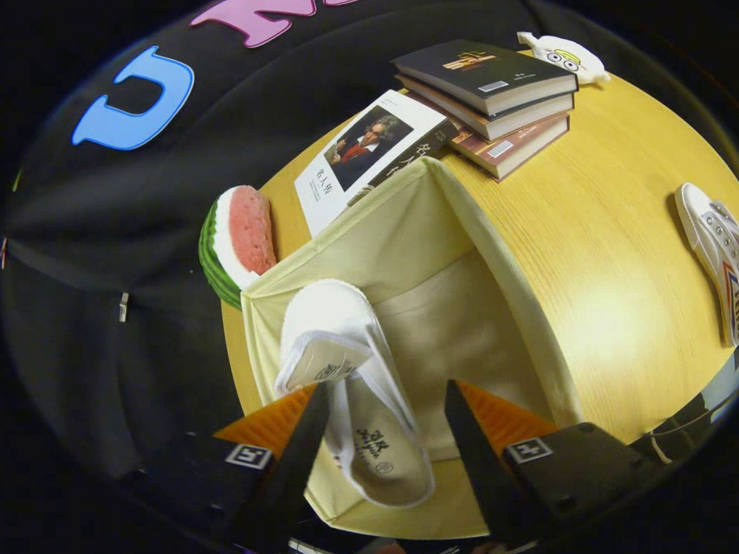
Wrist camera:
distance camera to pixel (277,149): 59.0 centimeters
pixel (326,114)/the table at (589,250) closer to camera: the table at (589,250)
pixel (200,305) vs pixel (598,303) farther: pixel (200,305)
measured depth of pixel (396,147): 29.8 centimeters
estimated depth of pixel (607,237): 20.1 centimeters
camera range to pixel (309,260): 20.7 centimeters
